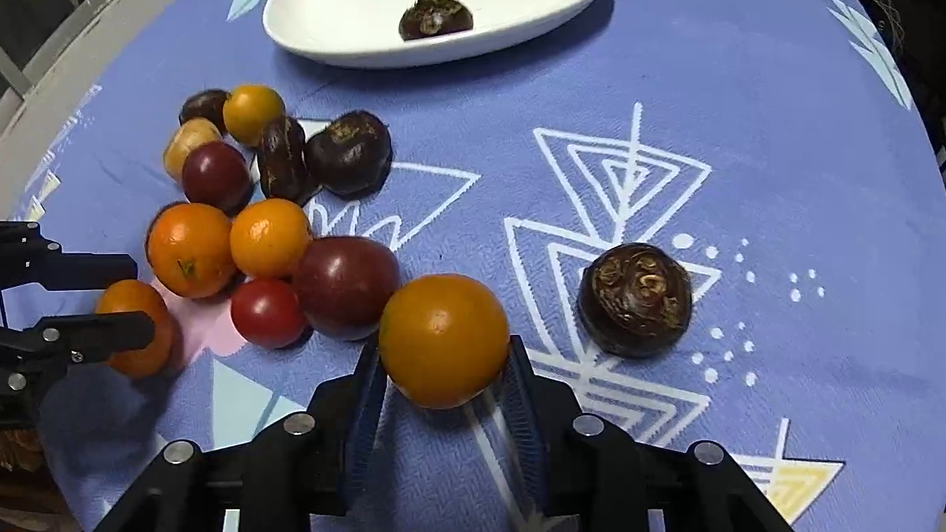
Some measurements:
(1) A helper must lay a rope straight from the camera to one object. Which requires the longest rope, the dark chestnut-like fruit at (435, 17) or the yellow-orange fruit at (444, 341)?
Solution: The dark chestnut-like fruit
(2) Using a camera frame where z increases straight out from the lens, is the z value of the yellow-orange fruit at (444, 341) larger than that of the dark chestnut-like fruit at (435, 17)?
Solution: No
